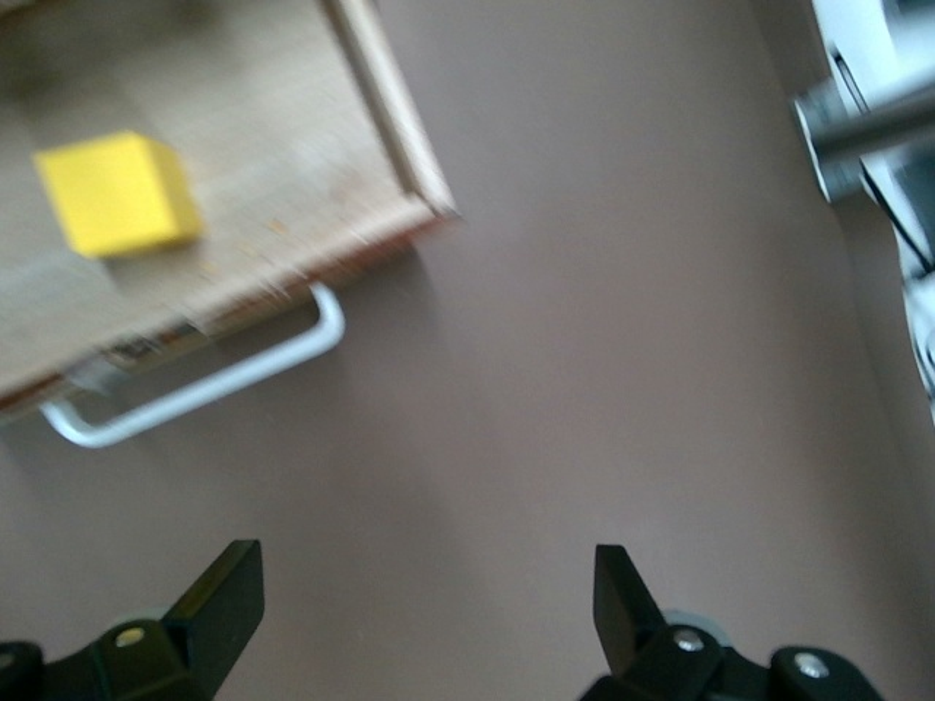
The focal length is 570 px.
**Question:** Quick one: fingertip distance to the yellow block?
**Answer:** Approximately 9.4 inches

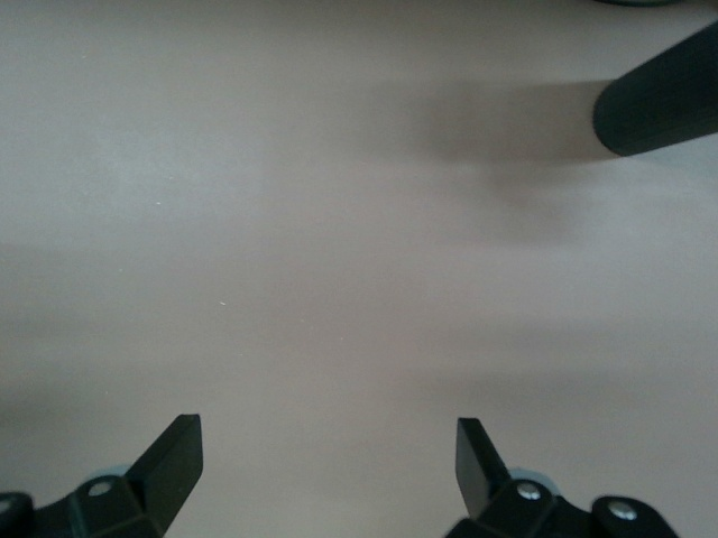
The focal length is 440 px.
**Question:** Quick one: fingertip distance to the black cylinder at (662,105)?
**Answer:** Approximately 17.0 inches

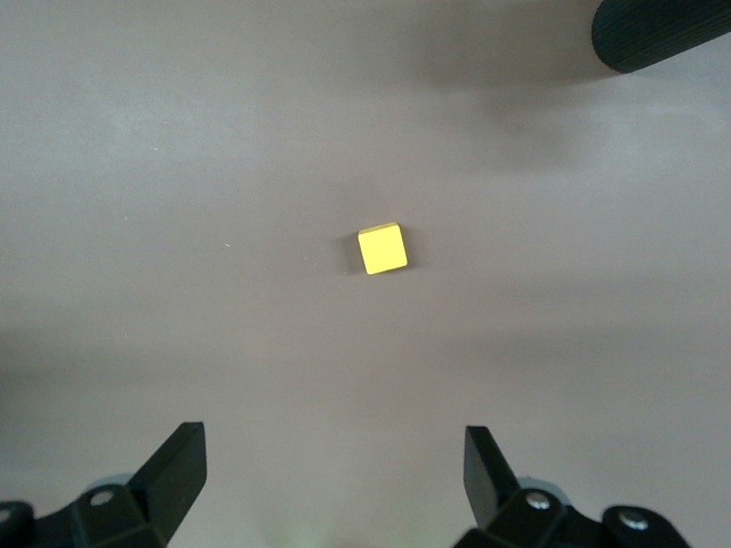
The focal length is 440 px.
**Question:** Quick one: fingertip distance to the yellow block?
**Answer:** Approximately 14.5 inches

